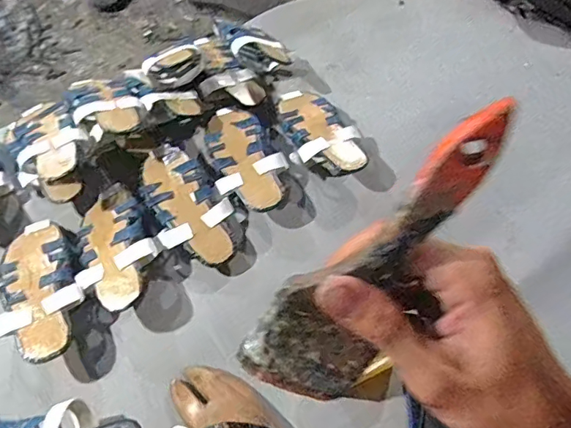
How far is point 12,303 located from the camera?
2.100ft

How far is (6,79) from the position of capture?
36.49 inches

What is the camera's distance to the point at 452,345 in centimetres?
22.4

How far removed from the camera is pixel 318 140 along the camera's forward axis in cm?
76.5

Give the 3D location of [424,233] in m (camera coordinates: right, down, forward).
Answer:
(0.063, 0.009, 0.213)

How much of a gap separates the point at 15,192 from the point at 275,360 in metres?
0.704

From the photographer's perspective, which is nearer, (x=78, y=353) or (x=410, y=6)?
(x=78, y=353)

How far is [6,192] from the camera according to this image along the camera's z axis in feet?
2.568

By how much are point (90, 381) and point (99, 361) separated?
0.091 feet

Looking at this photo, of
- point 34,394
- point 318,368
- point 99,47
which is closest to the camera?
point 318,368

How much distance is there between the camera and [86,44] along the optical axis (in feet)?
3.206

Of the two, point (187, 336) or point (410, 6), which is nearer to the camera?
point (187, 336)

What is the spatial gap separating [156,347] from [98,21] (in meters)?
0.739

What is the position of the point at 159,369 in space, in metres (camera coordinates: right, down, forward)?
(-0.172, 0.211, 0.647)

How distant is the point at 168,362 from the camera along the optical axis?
65.4cm

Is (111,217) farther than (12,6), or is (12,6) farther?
(12,6)

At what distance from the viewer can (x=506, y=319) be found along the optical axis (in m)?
0.217

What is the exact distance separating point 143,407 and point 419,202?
0.542m

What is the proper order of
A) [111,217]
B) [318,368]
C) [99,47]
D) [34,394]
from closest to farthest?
[318,368] < [34,394] < [111,217] < [99,47]

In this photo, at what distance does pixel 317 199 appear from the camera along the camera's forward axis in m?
0.769

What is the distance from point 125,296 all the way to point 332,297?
485 millimetres

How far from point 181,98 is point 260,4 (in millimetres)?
368

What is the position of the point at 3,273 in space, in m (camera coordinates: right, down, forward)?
(-0.400, 0.085, 0.672)
